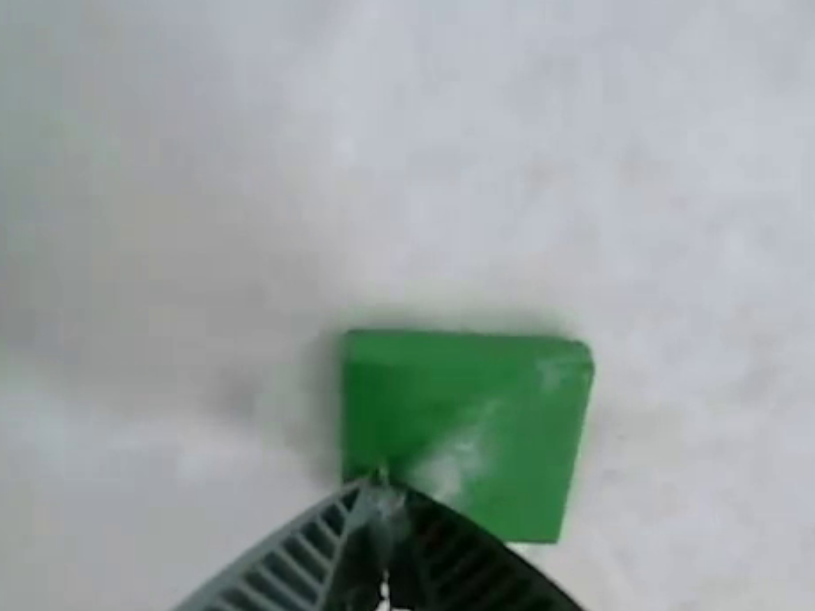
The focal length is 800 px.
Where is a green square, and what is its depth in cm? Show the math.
Pixel: (477, 420)
Edges: (340, 430), (579, 440)
Size in the image = sqrt((579 - 340)^2 + (440 - 430)^2) = 239 px
Actual size: about 3.7 cm
Depth = focal length * actual size / size in the image = 800 * 3.7 / 239 = 12.4 cm
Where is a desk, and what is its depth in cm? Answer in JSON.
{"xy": [752, 153], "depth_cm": 10.5}
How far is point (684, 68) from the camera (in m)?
0.10
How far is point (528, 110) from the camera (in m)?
0.10
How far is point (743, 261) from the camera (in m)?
0.11
